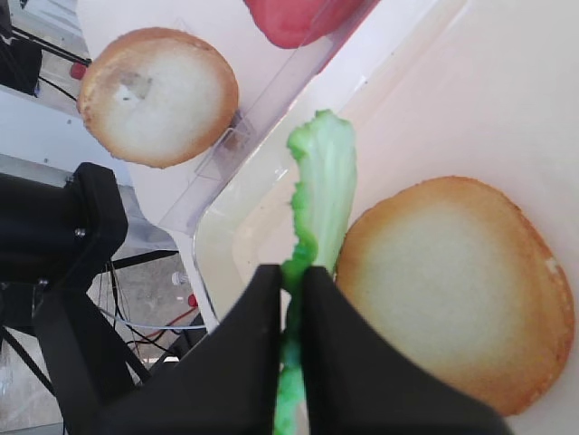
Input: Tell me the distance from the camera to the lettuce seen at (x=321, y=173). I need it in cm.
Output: about 13.3 cm
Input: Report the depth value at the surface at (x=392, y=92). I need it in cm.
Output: about 24.9 cm
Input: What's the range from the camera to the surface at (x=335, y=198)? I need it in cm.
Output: about 14.1 cm
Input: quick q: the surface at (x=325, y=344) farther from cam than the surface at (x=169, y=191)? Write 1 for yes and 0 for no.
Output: 0
